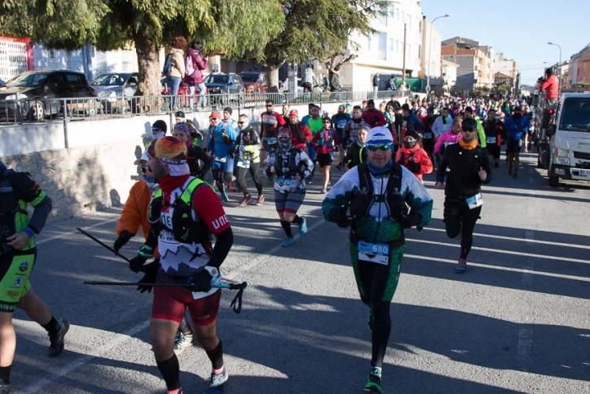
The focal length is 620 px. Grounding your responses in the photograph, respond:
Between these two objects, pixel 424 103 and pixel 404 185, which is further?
pixel 424 103

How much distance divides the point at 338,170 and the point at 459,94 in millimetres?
58198

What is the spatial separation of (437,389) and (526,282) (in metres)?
3.22

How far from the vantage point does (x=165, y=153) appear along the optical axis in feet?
12.9

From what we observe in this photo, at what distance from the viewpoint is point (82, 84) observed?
1857cm

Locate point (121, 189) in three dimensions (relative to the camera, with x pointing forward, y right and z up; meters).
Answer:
(12.84, -3.62, 0.16)

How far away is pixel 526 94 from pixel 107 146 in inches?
1936

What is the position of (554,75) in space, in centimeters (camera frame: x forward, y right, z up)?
(2404, 976, 459)

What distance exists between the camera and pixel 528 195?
45.9 feet

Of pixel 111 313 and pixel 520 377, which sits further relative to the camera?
pixel 111 313

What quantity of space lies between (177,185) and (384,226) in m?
1.52

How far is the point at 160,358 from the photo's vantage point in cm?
392

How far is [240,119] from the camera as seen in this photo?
531 inches

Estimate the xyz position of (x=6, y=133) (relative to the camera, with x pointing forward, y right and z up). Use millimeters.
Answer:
(10198, -4839, 1065)

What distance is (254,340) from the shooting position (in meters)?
5.41

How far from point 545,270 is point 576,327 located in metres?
2.11

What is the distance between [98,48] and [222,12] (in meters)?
4.23

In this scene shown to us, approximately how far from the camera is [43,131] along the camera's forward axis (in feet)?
35.8

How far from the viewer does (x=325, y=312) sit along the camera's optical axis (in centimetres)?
614

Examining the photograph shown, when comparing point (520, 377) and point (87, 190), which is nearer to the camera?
point (520, 377)

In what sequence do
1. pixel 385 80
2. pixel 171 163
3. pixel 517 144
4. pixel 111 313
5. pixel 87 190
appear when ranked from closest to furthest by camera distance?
pixel 171 163 → pixel 111 313 → pixel 87 190 → pixel 517 144 → pixel 385 80

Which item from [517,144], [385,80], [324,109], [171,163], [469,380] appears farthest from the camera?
[385,80]

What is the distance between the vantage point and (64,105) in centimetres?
1138
